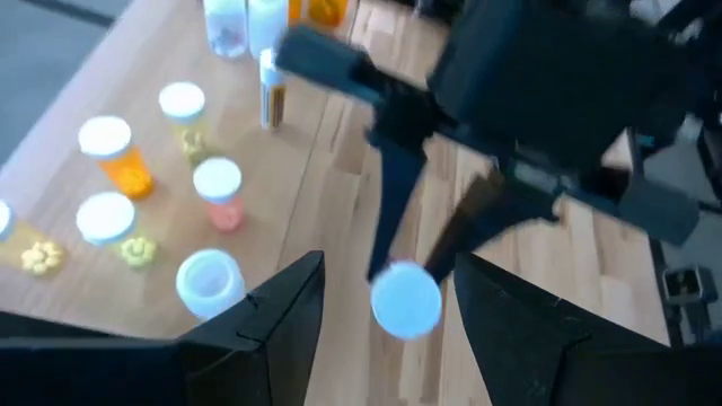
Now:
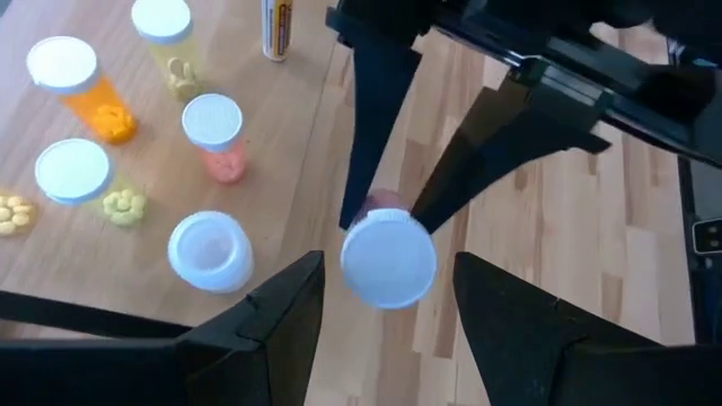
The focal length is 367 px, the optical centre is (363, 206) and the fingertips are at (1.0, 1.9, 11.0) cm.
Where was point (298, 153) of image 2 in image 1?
[287, 206]
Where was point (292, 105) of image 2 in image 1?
[283, 166]
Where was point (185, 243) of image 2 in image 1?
[191, 274]
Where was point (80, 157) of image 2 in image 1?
[113, 205]
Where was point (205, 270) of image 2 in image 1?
[206, 297]
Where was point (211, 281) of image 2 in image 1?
[209, 308]
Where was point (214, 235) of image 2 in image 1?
[215, 269]
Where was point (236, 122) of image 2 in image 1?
[236, 180]
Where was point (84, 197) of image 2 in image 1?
[111, 239]
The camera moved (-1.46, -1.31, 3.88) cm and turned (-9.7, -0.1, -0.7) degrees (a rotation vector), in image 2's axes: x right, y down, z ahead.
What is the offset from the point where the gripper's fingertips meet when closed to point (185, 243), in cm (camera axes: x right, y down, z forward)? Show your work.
Same point in image 1: (191, 274)
Lens distortion: small
Without the rotation = (191, 274) rotated by (9.7, 0.1, 0.7) degrees = (194, 209)
Parallax in y = 209 − 243 = -34 px
Pixels from centre = 209 − 206 = 3 px
Depth = (focal length × move down − pixels from centre × move ahead) / parallax = (367 × (-1.31) − 3 × 3.88) / (-34) = (-480.77 − 11.64) / (-34) = -492.41 / (-34) = 14.5 cm
Right of the camera = (x − centre x) × depth / focal length = (185 − 363) × 14.5 / 367 = -7.0 cm
Down from the camera = (y − centre y) × depth / focal length = (243 − 206) × 14.5 / 367 = 1.5 cm
From the fingertips = (right, down, depth) − fingertips = (-7.0, 1.5, 14.5) − (1.0, 1.9, 11.0) = (-8.0, -0.4, 3.5) cm
Would closing now pinch that exact spot? no
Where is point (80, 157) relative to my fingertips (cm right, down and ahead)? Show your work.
Same point in image 1: (113, 205)
Lens distortion: small
Without the rotation = (113, 205) rotated by (9.7, 0.1, 0.7) degrees = (110, 139)
Parallax in x = 110 − 80 = 30 px
Pixels from centre = 110 − 363 = -253 px
Depth = (focal length × move right − pixels from centre × move ahead) / parallax = (367 × (-1.46) − (-253) × 3.88) / 30 = (-535.82 − (-981.64)) / 30 = 445.82 / 30 = 14.9 cm
Right of the camera ≈ -11.7 cm
Down from the camera ≈ -2.0 cm
From the fingertips = (right, down, depth) − fingertips = (-11.7, -2.0, 14.9) − (1.0, 1.9, 11.0) = (-12.7, -3.9, 3.9) cm
Would closing now pinch that exact spot? no
